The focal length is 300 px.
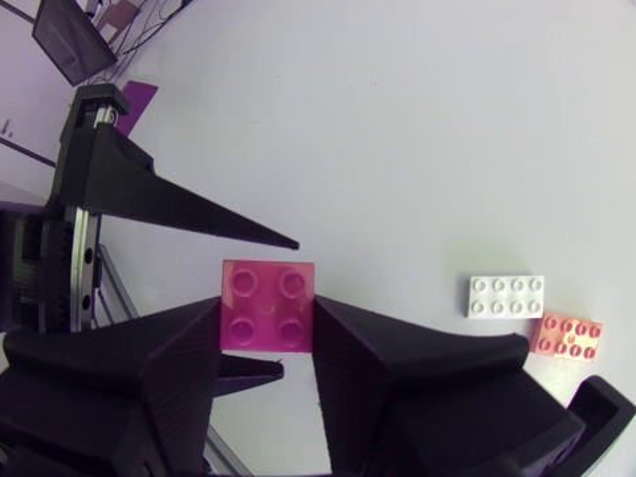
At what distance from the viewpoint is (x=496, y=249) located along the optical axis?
21.6 centimetres

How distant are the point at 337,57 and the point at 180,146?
0.271 metres

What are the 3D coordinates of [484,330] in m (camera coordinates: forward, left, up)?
(0.206, -0.134, -0.073)

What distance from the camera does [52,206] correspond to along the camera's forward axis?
7.9cm

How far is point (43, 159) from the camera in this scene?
1.684 m

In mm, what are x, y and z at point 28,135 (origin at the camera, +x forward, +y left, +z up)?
(1503, 2343, 835)

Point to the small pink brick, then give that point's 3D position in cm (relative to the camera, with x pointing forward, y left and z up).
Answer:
(268, 305), at (9.7, 1.6, -2.2)

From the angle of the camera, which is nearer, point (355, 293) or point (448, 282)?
point (448, 282)

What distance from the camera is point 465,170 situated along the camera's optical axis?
241mm

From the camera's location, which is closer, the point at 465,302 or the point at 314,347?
the point at 314,347

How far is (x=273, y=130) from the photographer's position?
1.132 ft

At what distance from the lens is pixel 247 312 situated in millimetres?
96

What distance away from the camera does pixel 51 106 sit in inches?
61.44

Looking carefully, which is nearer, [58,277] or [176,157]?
[58,277]

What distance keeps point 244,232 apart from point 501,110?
0.900 feet

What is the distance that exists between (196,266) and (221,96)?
265 mm

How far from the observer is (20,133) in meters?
1.431

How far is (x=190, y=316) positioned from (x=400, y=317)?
0.653 ft
